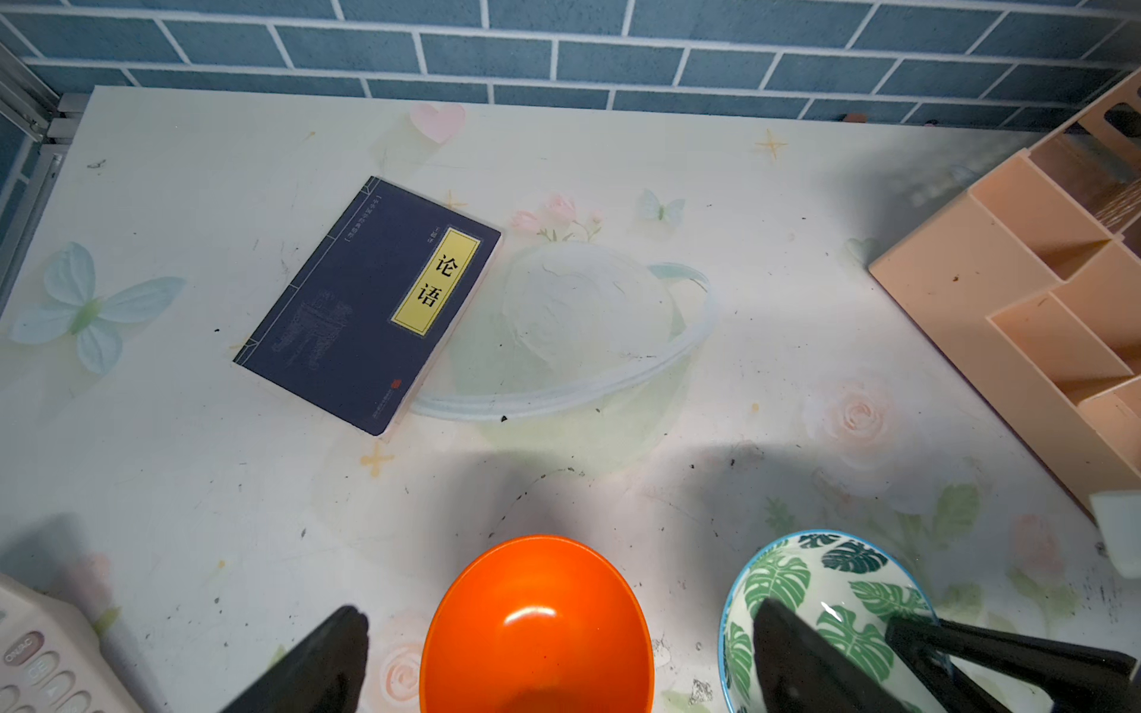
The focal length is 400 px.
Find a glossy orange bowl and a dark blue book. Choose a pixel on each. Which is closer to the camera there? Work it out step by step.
Glossy orange bowl: at (536, 642), depth ≈ 24.7 cm
Dark blue book: at (354, 328), depth ≈ 30.4 cm
Depths: 24.7 < 30.4
Closer to the camera: glossy orange bowl
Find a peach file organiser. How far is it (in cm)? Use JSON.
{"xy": [1016, 275], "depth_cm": 27.5}
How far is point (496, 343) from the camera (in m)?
0.317
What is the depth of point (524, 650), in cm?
24.5
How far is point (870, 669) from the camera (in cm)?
21.9
